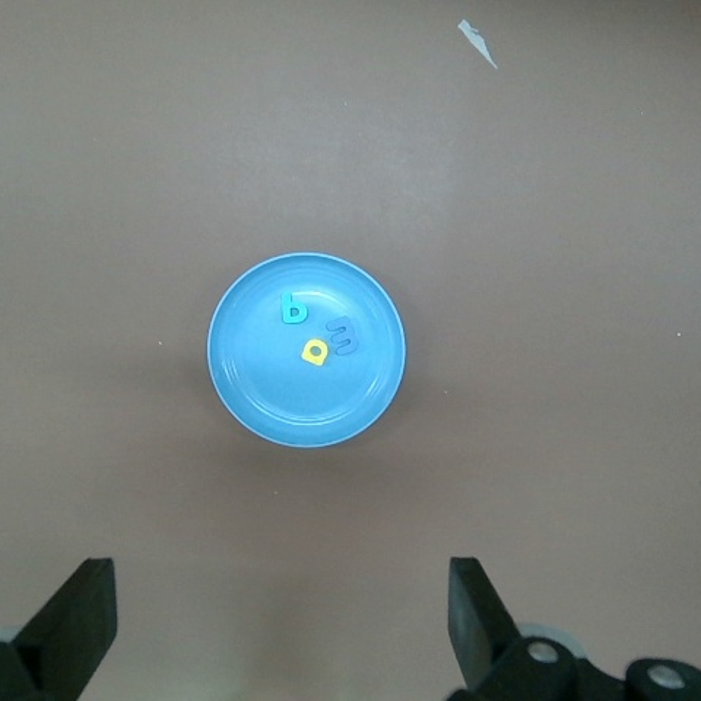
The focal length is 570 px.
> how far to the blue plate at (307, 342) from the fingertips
0.423m
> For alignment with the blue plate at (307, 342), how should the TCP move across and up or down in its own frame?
0.003m to the left / 0.040m up
